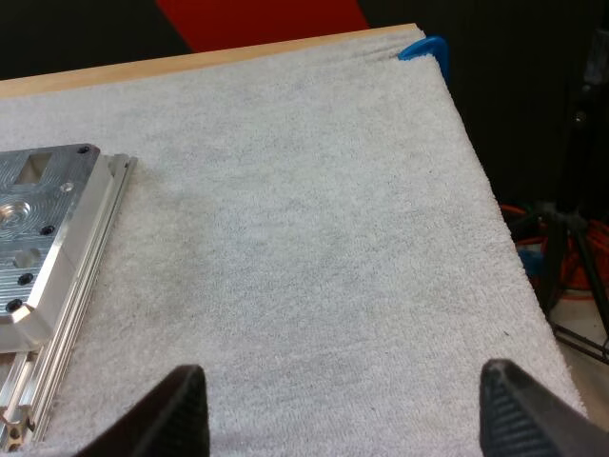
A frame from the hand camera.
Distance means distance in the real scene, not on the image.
[request] How far is the point at <475, 93> to the point at <593, 329>? Reply in plain English.
[reply] Approximately 24.0 inches.
[request] Please determine whether the point at <433, 181> is closer to the camera than the point at <593, 329>.
[reply] yes
[request] What distance separates the point at <188, 178> from the point at <342, 133>? Reply in plain English.
[reply] They're about 6.0 inches apart.
[request] Tell me how far into the scene the point at <488, 113> sits, measured from the camera. Reply in plain English.
[reply] I'd estimate 46.3 inches.
[request] Taking depth into account, what's the distance between the point at <250, 435> and the point at <488, 113>? Reply in plain English.
[reply] I'd say 38.7 inches.
